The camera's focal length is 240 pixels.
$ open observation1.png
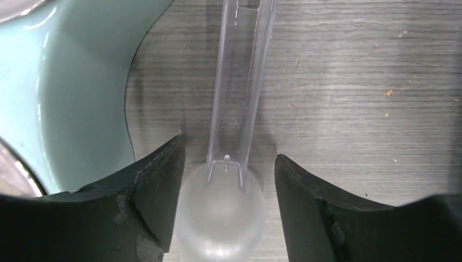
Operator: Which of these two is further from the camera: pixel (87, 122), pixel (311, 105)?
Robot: pixel (311, 105)
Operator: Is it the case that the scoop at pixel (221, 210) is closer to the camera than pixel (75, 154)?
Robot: No
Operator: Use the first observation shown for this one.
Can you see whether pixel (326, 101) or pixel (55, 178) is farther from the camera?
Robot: pixel (326, 101)
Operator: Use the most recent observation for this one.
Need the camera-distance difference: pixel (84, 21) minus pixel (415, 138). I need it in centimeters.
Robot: -6.8
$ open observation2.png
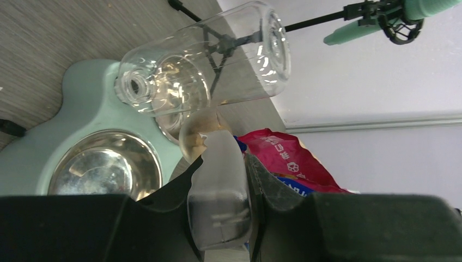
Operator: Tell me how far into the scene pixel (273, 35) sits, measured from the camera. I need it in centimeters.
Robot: 15.6
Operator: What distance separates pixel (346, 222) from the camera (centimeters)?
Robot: 3.2
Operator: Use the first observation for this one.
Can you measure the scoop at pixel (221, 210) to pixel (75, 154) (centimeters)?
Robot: 9.4
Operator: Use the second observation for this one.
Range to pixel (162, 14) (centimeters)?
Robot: 38.3
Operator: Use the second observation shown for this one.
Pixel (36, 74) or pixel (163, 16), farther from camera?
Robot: pixel (163, 16)
